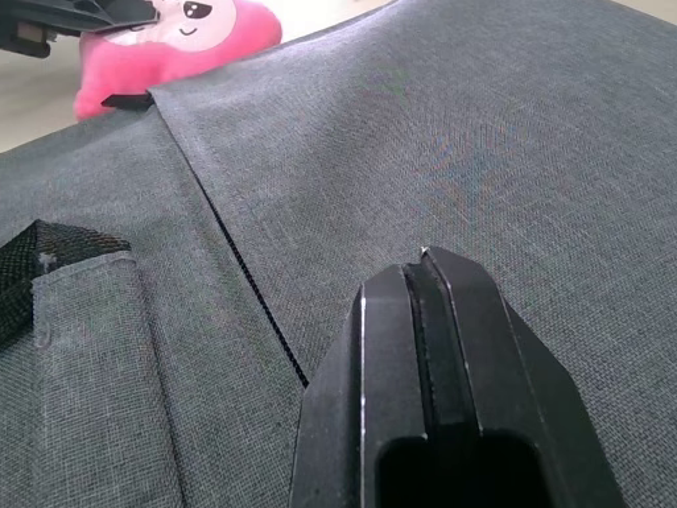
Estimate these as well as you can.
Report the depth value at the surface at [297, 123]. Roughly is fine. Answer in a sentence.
Relative to the camera, the surface at [297, 123] sits at a depth of 0.17 metres.

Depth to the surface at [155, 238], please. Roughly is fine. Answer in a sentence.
Along the camera's viewing axis, the surface at [155, 238] is 0.14 metres out.

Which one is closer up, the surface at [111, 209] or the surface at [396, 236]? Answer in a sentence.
Of the two, the surface at [111, 209] and the surface at [396, 236], the one nearest the camera is the surface at [396, 236].

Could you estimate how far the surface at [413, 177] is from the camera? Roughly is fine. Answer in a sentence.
The surface at [413, 177] is at a depth of 0.14 metres.

